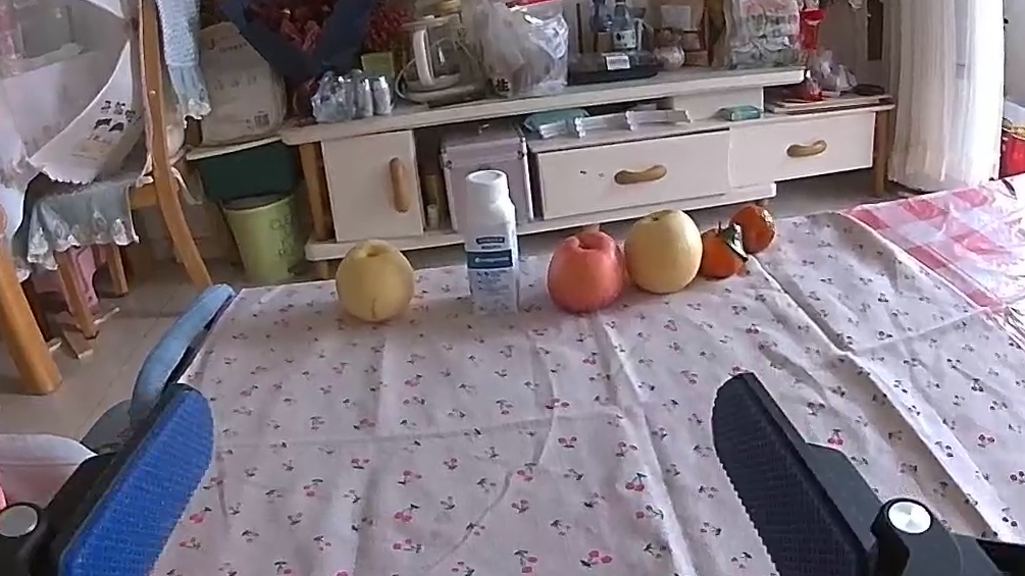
Left/right direction to push the red apple at (585,270) to the yellow pear at (374,282): left.
The TV cabinet at (573,168) is the target; the vertical direction the yellow pear at (374,282) needs to travel in the image is up.
the depth move for the yellow pear at (374,282) to reach the TV cabinet at (573,168), relative to the camera, is farther
Pushing the blue label at (492,242) to the TV cabinet at (573,168) moves it, in depth from the camera, farther
the TV cabinet at (573,168) is the destination; in depth from the camera, the red apple at (585,270) goes farther
